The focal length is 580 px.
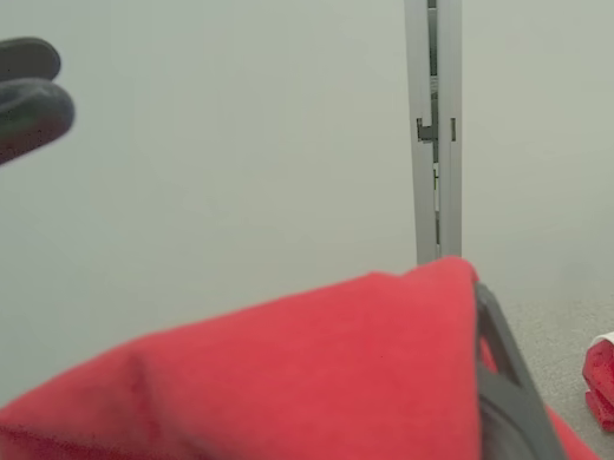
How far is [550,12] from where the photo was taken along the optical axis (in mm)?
799

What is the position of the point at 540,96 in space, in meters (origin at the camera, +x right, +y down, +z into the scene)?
(0.351, -0.205, 0.835)

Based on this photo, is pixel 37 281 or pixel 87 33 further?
pixel 37 281

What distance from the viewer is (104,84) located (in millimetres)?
871

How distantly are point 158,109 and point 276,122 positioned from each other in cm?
16.3

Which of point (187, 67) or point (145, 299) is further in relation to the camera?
point (145, 299)

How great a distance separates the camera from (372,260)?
0.926 metres

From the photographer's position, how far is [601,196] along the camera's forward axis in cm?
87.1

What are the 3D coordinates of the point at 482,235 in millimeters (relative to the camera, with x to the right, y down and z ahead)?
(283, 9, 905)

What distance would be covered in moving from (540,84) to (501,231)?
238 millimetres

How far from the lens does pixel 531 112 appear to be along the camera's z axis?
0.842 meters

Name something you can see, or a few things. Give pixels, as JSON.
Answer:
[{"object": "cloth", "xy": [337, 441]}]

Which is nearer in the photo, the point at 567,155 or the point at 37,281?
the point at 567,155

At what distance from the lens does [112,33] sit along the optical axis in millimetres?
851

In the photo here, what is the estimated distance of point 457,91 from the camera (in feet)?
2.764

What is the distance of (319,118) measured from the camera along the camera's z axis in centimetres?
87.0

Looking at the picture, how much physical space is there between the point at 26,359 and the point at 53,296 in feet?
0.395

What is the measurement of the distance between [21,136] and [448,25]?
2.544ft
